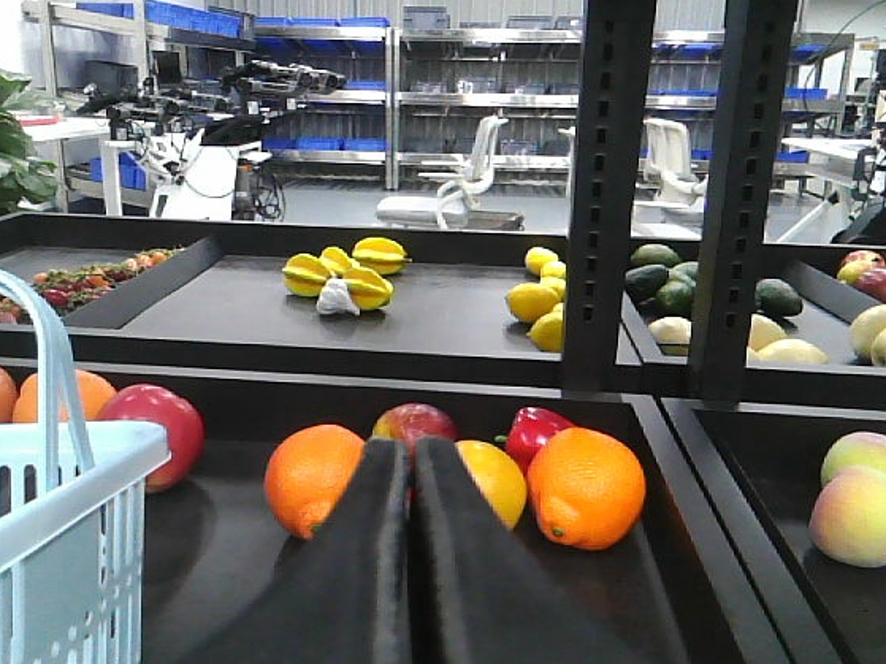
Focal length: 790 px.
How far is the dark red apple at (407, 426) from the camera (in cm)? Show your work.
True size: about 6.9 cm
Edges: (377, 435), (449, 416)
Size in the image = sqrt((449 - 377)^2 + (435 - 416)^2) = 74 px
Depth = focal length * true size / size in the image = 790 * 6.9 / 74 = 73.7 cm
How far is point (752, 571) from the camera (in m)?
0.502
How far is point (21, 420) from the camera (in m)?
0.718
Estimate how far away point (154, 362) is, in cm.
90.8
